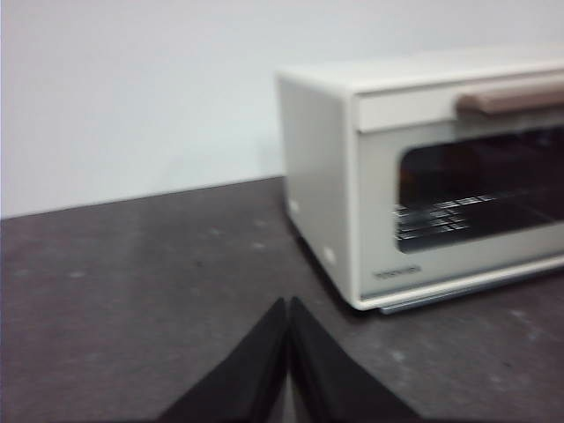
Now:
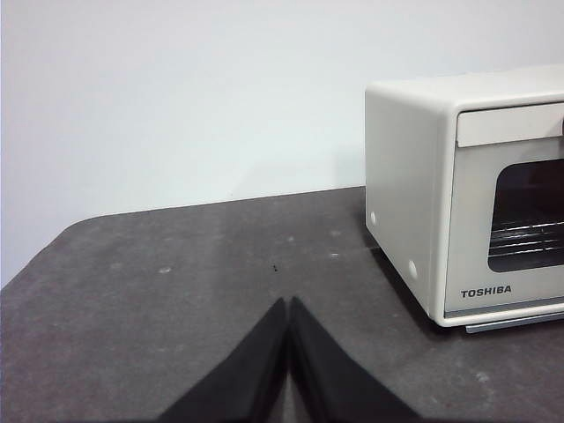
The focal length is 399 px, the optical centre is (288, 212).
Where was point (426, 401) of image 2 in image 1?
hidden
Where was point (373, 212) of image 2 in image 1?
[294, 201]
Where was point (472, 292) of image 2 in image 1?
[384, 274]
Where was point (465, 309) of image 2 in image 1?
[379, 292]
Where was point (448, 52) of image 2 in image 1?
[363, 40]
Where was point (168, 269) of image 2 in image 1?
[81, 273]
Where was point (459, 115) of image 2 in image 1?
[357, 100]
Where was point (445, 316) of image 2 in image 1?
[362, 300]
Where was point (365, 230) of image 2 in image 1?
[288, 219]
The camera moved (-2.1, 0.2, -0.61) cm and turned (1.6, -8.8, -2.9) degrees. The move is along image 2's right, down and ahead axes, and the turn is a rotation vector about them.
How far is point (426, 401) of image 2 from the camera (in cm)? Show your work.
Match in image 1: hidden, so can't triangulate
Estimated depth ≈ 29.3 cm
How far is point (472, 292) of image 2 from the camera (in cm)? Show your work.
Match in image 1: (384, 274)
Lens distortion: small
Corrected for the turn = (384, 274) rotated by (-1.6, 8.8, 2.9) degrees = (449, 296)
Disparity in x = 449 - 472 = -23 px
Pixels from centre = 449 - 288 = 161 px
Depth = (focal length · move right - pixels from centre · move ahead) / disparity = (399 · (-2.1) - 161 · (-0.61)) / (-23) = (-837.9 - (-98.21)) / (-23) = -739.69 / (-23) = 32.2 cm
